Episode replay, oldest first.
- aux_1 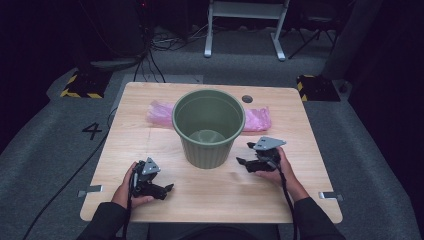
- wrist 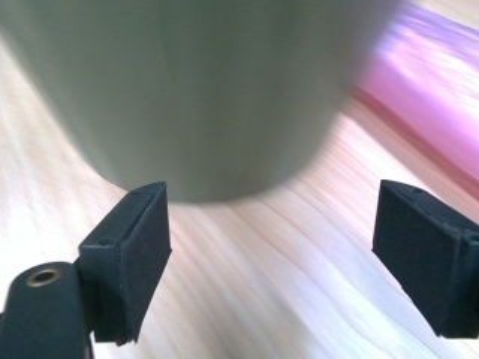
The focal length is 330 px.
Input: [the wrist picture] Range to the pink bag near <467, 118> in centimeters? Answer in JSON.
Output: {"estimate_cm": 21.5}
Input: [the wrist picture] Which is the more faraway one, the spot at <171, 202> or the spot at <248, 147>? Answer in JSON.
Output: {"estimate": "spot at <171, 202>"}
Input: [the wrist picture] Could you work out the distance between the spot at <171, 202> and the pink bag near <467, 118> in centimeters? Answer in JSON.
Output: {"estimate_cm": 20.1}
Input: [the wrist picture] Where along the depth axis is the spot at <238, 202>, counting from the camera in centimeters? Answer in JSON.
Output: {"estimate_cm": 16.2}
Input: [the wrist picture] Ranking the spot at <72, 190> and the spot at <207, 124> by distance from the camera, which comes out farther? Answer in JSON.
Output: {"estimate": "spot at <72, 190>"}
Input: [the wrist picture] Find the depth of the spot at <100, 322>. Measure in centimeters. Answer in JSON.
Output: {"estimate_cm": 6.8}
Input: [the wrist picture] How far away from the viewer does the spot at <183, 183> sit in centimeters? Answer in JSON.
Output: {"estimate_cm": 14.7}
